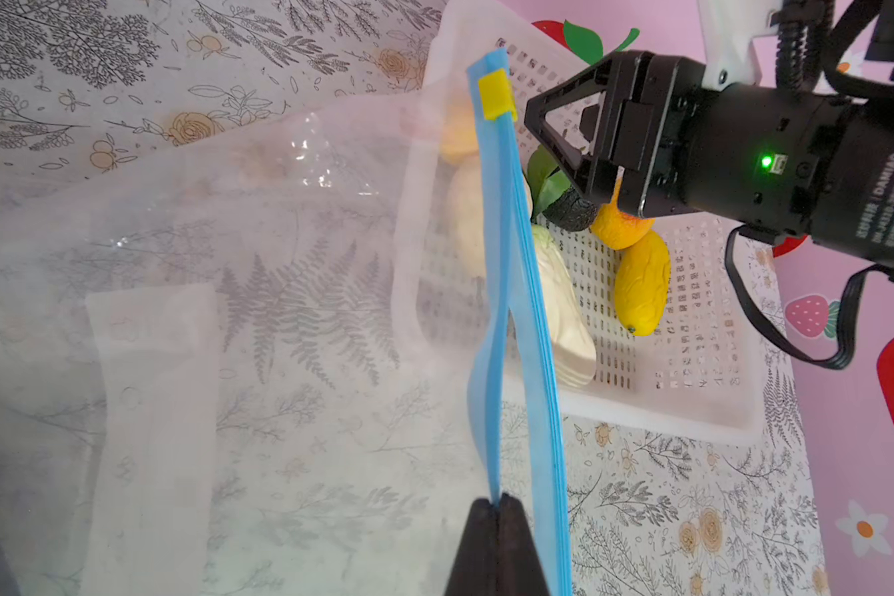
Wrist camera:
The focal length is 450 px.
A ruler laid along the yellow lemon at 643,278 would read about 10.7 cm.
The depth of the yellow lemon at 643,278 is 44.3 cm.
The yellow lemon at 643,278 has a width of 5.2 cm.
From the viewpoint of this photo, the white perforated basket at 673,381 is 45.6 cm away.
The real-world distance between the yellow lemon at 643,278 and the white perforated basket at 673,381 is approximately 10.5 cm.
